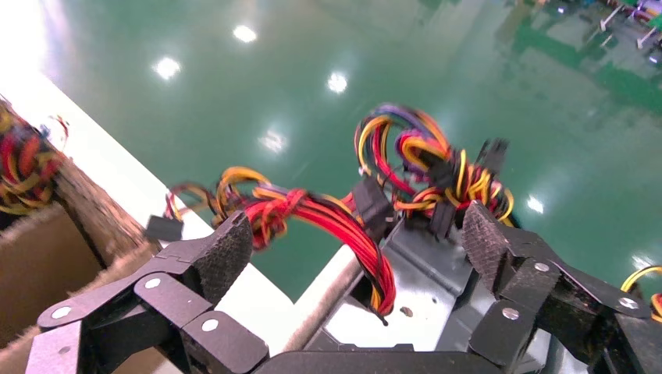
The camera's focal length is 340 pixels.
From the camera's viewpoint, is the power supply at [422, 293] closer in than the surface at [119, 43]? Yes
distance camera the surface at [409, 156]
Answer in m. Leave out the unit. 0.227
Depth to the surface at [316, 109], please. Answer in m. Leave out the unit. 1.755
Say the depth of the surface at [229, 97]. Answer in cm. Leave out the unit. 165.3
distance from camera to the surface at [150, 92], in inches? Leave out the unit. 61.2
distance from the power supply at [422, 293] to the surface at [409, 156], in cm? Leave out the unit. 9.8
